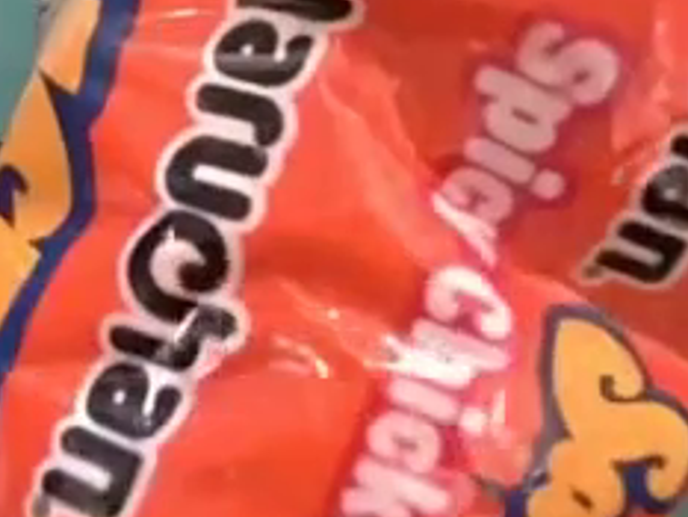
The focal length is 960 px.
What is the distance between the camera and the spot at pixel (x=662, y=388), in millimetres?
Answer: ~60 millimetres
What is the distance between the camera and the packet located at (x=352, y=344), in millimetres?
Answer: ~58 millimetres
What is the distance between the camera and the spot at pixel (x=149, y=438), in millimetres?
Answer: ~57 millimetres
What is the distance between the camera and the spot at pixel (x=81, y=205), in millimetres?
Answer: ~61 millimetres
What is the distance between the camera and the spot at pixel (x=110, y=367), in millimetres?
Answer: ~59 millimetres
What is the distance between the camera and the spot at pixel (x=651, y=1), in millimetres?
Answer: ~59 millimetres
